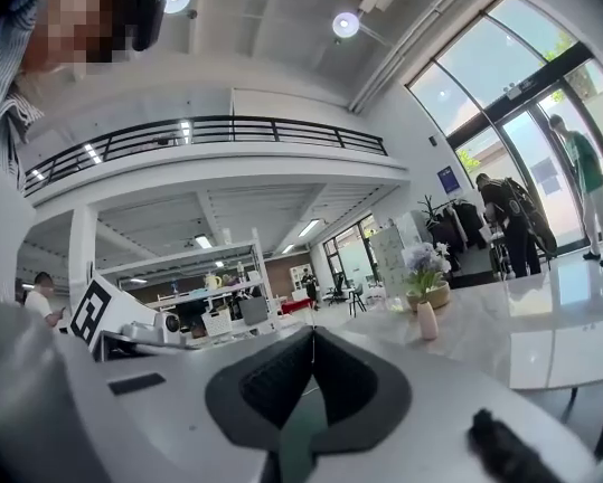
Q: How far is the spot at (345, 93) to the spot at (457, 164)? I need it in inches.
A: 130.9 in
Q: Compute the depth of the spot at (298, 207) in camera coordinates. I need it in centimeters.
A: 384.1 cm
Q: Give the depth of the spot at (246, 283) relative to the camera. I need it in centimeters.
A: 169.1 cm
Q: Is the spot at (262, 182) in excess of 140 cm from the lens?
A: yes
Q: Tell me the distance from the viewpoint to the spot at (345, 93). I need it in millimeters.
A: 3532 mm
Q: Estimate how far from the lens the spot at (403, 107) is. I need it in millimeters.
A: 2849 mm
